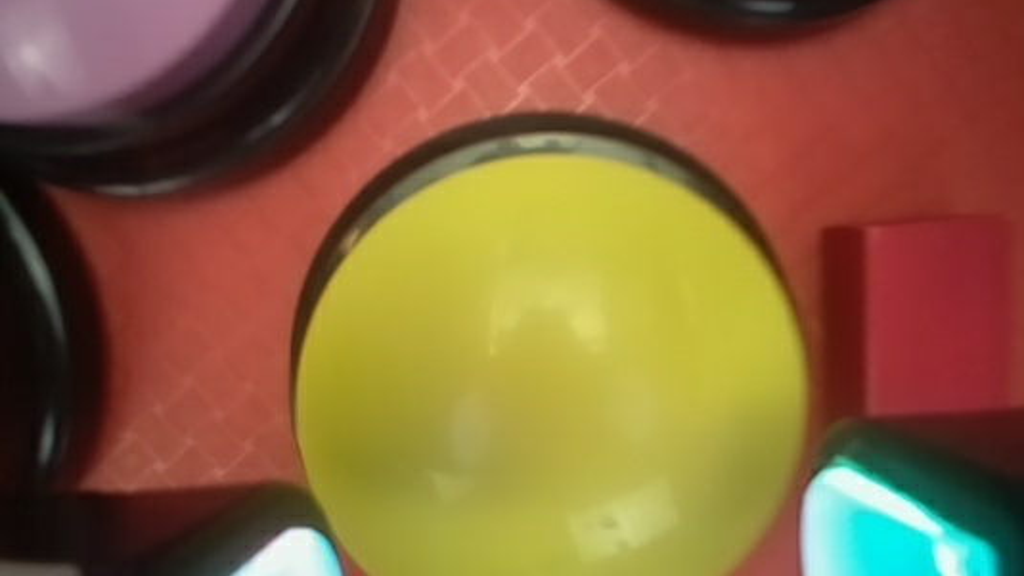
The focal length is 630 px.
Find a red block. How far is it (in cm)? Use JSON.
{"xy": [933, 314], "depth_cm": 10.8}
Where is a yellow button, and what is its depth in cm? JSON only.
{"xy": [552, 397], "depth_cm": 8.2}
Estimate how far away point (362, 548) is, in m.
0.086
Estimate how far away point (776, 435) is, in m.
0.088
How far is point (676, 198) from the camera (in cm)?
8.4
